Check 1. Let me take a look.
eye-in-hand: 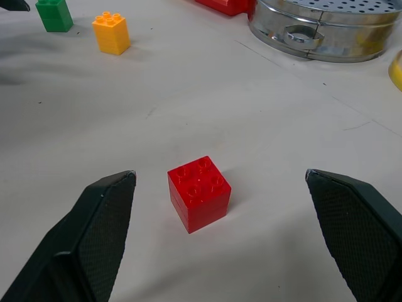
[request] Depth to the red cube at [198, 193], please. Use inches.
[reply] Around 5.7 inches.
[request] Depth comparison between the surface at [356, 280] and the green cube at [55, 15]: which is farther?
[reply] The green cube at [55, 15] is the more distant one.
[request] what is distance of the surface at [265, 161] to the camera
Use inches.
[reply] Estimated at 8.0 inches.
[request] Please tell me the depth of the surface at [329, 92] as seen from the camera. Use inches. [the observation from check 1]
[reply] I'd say 11.1 inches.
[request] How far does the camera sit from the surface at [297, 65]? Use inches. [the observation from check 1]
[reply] I'd estimate 12.7 inches.
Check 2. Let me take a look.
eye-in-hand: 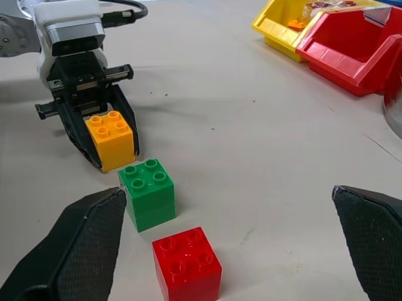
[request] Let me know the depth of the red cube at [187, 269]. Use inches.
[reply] 6.2 inches or so.
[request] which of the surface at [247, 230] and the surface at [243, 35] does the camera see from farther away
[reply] I'd go with the surface at [243, 35].
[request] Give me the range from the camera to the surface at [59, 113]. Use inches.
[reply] I'd say 10.6 inches.
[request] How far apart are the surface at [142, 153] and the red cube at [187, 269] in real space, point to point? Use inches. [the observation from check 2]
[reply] About 5.7 inches apart.
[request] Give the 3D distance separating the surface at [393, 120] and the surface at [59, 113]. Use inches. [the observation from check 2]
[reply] Estimated: 13.7 inches.
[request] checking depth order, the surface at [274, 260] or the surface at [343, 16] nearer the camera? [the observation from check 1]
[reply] It's the surface at [274, 260].
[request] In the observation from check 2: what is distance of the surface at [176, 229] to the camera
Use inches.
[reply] Somewhere near 8.6 inches.
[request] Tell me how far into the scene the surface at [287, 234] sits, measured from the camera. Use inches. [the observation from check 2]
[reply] 8.5 inches, roughly.
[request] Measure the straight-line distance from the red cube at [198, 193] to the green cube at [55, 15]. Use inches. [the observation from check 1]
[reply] I get 14.0 inches.
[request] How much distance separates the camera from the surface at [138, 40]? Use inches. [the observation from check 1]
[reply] Looks like 14.0 inches.
